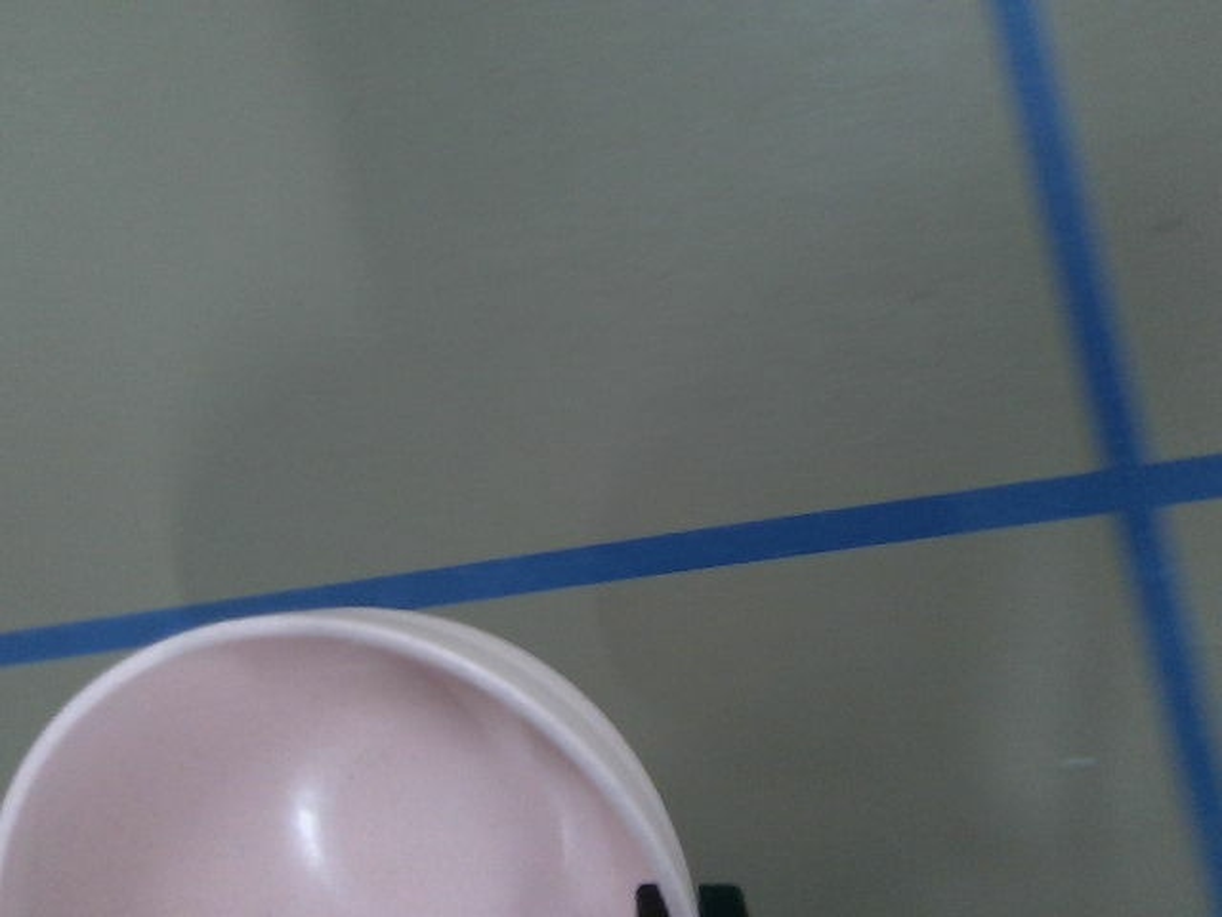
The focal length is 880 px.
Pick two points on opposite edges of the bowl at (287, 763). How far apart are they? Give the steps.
Physical size ≈ 11.3 cm
Edges: (21, 763), (640, 763)
Apparent size = 640 - 21 = 619 px
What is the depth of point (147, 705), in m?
0.167
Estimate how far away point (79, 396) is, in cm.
25.1
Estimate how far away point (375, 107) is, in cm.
22.8
